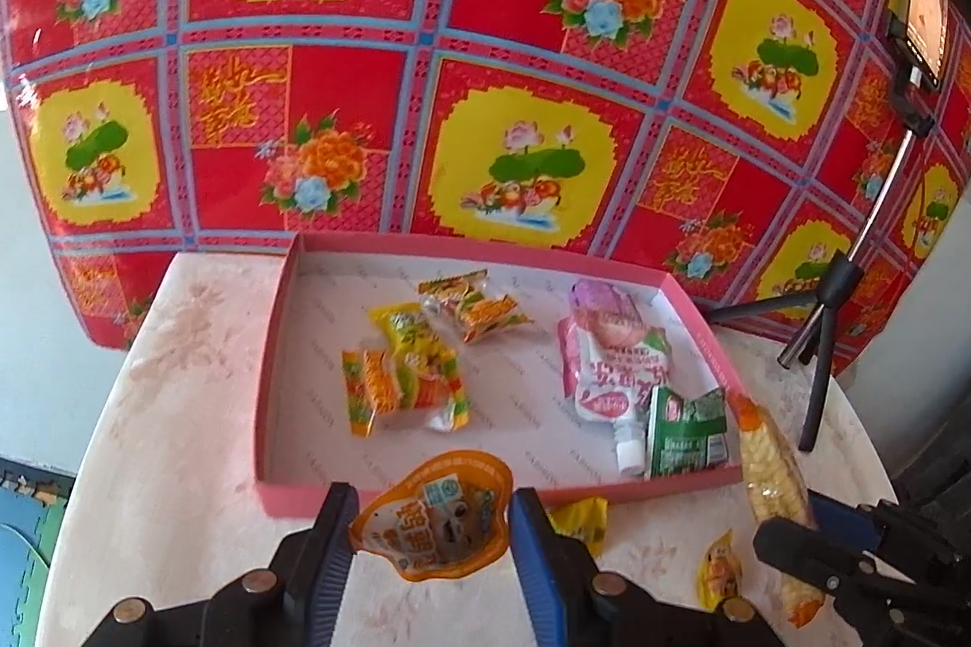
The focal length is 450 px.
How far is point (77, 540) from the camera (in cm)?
14.0
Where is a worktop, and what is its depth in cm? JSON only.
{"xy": [170, 467], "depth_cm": 17.5}
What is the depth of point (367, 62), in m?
0.195
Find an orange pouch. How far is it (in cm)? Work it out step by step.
Pixel: (433, 518)
Edges: (388, 561), (512, 474)
Apparent span = sqrt((512 - 388)^2 + (561 - 474)^2) = 151 px
Real span: about 3.8 cm
Distance = focal length * real span / apparent span = 450 * 3.8 / 151 = 11.3 cm
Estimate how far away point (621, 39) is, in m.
0.177
